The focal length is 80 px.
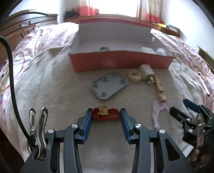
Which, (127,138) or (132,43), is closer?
(127,138)

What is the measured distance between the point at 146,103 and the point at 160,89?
0.043 meters

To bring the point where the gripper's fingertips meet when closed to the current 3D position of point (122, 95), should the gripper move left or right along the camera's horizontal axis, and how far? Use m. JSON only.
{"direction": "right", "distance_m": 0.029}

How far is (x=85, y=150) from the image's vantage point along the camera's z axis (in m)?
0.092

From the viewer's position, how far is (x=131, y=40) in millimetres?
279

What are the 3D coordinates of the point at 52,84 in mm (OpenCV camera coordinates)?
(-117, -10, 150)

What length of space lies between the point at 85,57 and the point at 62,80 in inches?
2.80

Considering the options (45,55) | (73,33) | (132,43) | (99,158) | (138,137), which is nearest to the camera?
(138,137)

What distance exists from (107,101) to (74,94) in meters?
0.059

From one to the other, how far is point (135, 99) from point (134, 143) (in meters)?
0.089

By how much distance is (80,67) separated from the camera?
16.2 cm

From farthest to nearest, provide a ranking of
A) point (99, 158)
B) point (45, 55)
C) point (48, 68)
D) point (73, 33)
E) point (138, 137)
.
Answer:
point (73, 33), point (45, 55), point (48, 68), point (99, 158), point (138, 137)

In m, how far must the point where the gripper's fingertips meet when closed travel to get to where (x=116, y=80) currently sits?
0.061

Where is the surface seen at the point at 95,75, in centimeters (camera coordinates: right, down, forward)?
(-2.5, -3.0, 17.0)

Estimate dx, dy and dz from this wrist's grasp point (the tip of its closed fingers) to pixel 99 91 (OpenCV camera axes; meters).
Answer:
(-0.012, -0.031, 0.011)

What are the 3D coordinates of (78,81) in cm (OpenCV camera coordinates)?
(-5.8, -1.7, 16.0)

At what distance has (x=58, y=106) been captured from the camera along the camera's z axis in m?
0.127

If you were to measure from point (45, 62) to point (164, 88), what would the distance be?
0.337 meters

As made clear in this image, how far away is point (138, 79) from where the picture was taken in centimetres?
15.6

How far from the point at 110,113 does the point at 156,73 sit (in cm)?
16.2

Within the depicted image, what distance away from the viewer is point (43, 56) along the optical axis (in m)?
0.202

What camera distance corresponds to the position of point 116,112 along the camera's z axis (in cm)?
12.0

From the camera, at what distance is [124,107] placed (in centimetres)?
13.4

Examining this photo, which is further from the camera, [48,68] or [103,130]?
[48,68]

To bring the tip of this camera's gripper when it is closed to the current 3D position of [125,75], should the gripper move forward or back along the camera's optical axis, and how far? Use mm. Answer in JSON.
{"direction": "forward", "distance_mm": 43}

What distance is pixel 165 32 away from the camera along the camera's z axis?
1.445 m
